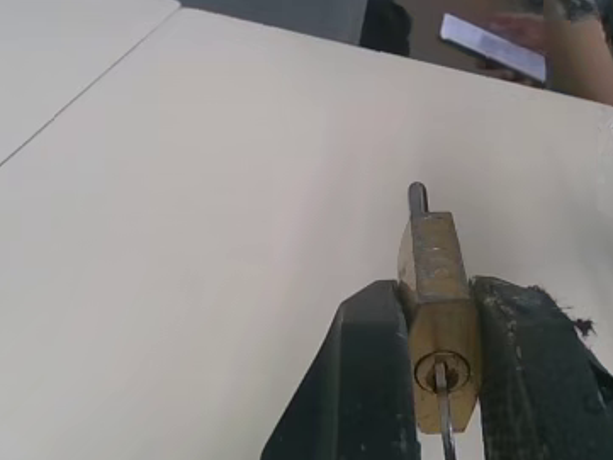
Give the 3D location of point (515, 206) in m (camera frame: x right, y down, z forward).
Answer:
(0.126, -0.014, 0.396)

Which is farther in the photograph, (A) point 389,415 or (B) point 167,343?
(B) point 167,343

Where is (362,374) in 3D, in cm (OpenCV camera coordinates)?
(0.6, 1.6, 7.2)

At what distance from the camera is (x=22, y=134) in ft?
1.285

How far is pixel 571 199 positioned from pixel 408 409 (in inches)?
14.95

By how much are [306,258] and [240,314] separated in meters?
0.051

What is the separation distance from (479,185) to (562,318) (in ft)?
1.116

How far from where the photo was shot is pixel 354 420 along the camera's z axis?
0.067m

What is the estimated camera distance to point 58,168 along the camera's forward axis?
14.60 inches

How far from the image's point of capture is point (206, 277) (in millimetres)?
317

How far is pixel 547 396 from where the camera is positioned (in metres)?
0.066

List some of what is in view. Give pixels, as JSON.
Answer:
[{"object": "key", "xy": [447, 454]}]

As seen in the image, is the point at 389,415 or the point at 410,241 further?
the point at 410,241

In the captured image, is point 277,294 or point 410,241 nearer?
point 410,241

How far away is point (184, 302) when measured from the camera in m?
0.303

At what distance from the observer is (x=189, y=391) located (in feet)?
0.872

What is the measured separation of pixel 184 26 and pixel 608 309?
0.383 m

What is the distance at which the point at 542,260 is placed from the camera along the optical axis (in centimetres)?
35.8
